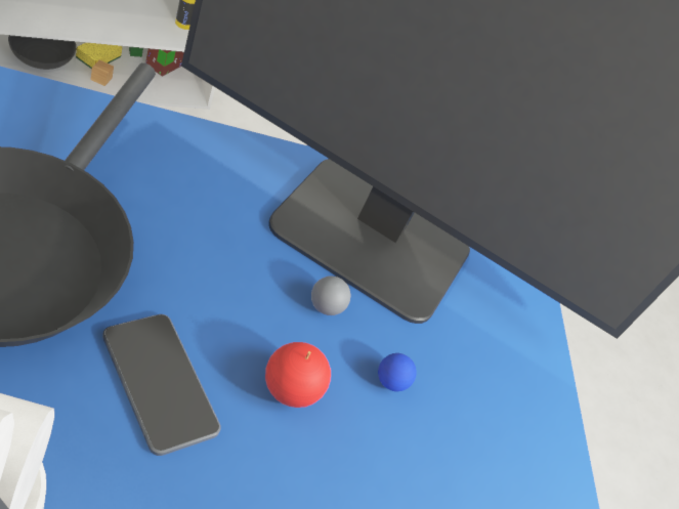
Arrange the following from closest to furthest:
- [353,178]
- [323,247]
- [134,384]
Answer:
[134,384]
[323,247]
[353,178]

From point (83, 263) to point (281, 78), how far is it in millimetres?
293

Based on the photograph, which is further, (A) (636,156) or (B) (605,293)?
(B) (605,293)

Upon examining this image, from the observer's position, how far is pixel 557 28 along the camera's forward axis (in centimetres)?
74.8

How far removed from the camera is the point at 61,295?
0.820 meters

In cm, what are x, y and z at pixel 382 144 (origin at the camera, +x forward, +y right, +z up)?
(91.5, 4.7, 12.0)

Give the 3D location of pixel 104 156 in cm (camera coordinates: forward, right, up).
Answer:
(96.1, -26.9, 11.3)

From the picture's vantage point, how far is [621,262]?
860 millimetres

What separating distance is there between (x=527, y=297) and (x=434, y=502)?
32.3 centimetres

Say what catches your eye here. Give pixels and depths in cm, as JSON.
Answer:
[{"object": "ball", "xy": [396, 372], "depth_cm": 84.8}, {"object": "pan", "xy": [10, 238], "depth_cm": 84.4}, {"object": "monitor", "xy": [512, 133], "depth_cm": 83.2}]

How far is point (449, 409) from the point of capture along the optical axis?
883mm

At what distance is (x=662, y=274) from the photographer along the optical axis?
846 mm

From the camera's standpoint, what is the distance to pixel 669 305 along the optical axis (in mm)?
2482

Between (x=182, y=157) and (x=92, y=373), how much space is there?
31.7cm

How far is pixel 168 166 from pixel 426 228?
322 millimetres

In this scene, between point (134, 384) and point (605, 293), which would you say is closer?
point (134, 384)

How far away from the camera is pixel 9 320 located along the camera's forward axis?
2.578 ft

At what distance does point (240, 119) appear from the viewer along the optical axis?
7.923 feet
